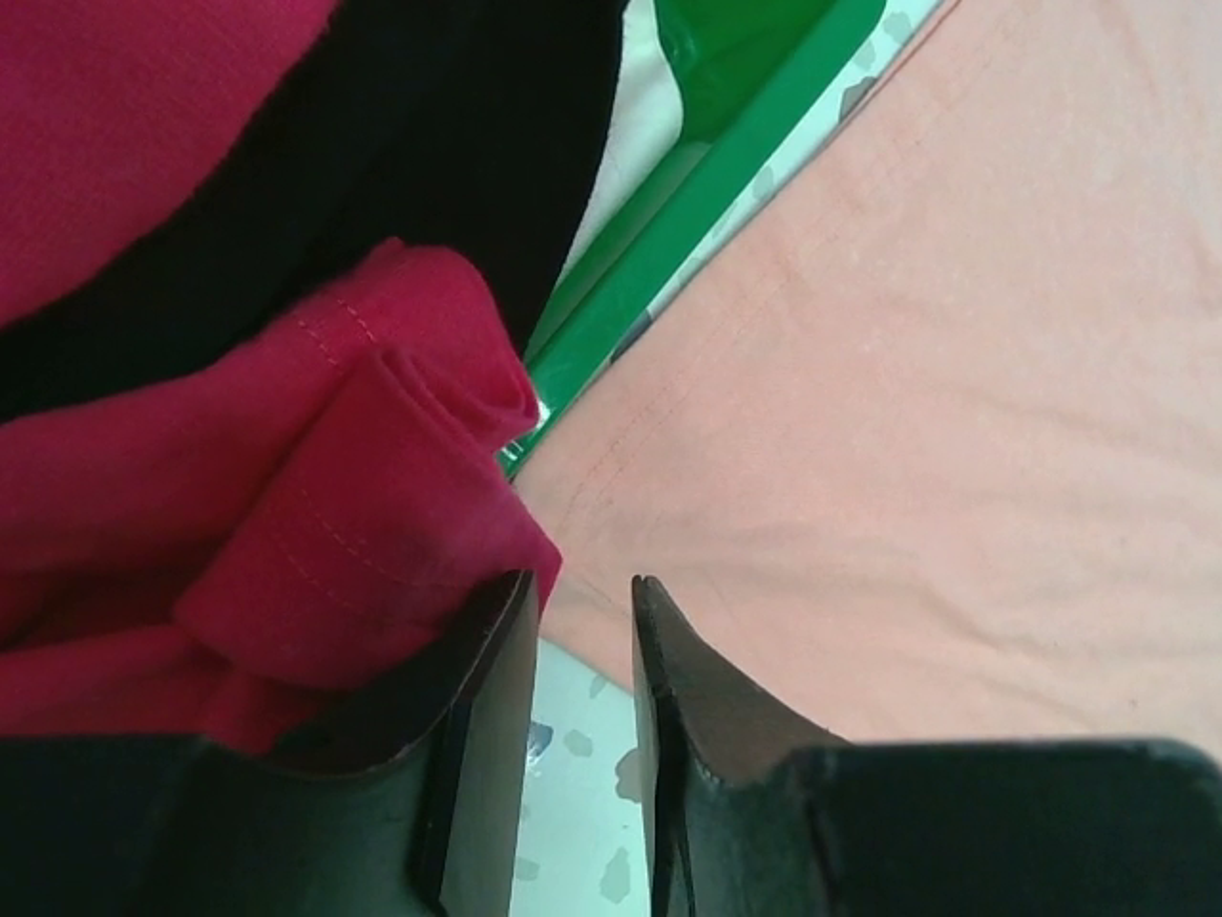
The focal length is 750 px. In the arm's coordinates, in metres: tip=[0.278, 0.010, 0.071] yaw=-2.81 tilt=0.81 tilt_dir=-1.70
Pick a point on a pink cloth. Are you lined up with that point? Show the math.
Pink cloth: at (128, 96)
Spot straight below the gripper: (490, 523)
Offset right in the picture ≈ -0.065 m
Offset up in the picture ≈ 0.069 m
Picture right, in the arm's axes = (cos(yaw), sin(yaw)) = (cos(-2.81), sin(-2.81)) = (-0.946, -0.326)
Picture up, in the arm's axes = (-sin(yaw), cos(yaw)) = (0.326, -0.946)
Move = offset right · picture right + offset up · picture up = -0.065 · (-0.946, -0.326) + 0.069 · (0.326, -0.946) = (0.084, -0.044) m
Goal = tip + move = (0.278, 0.010) + (0.084, -0.044) = (0.362, -0.034) m
Distance to move = √(0.084² + (-0.044)²) = 0.095 m
Lined up (within 0.02 m)? 0.095 ≥ 0.02, so no
